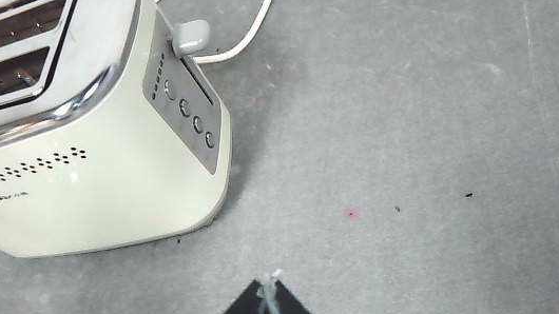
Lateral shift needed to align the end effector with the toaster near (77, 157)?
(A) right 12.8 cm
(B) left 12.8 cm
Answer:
(B) left 12.8 cm
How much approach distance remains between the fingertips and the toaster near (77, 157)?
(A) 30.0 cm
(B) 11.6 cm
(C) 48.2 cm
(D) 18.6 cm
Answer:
(D) 18.6 cm
